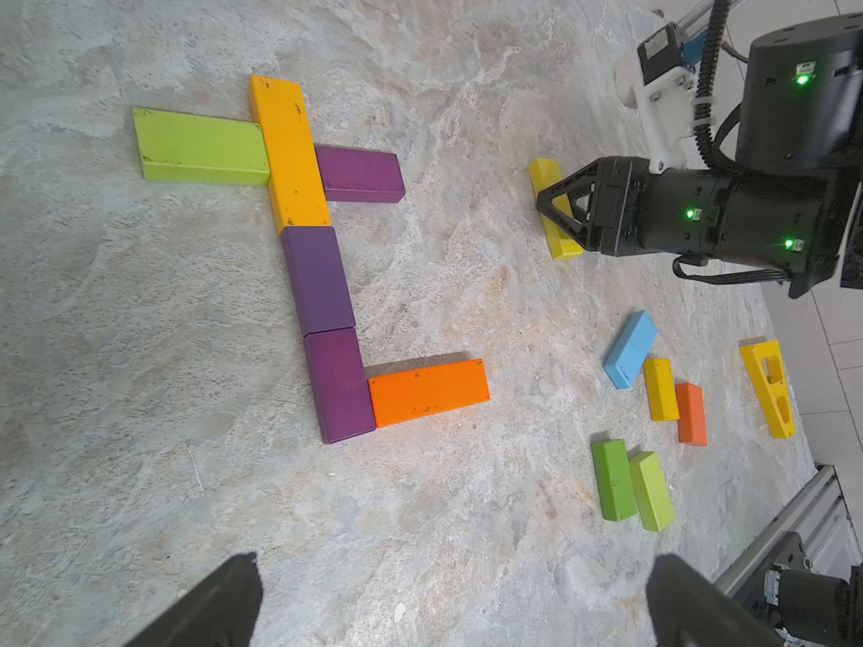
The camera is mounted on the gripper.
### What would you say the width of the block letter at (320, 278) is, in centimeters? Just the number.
3.0

